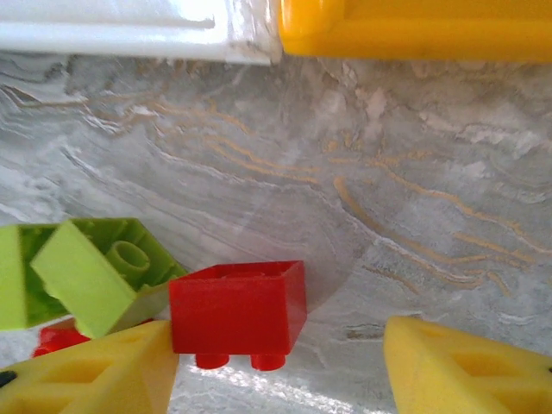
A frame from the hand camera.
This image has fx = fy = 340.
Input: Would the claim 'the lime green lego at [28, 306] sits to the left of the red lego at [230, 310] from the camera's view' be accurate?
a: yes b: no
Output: a
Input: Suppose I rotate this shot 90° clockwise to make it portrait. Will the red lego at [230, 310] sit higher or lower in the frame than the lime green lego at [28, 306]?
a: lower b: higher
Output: a
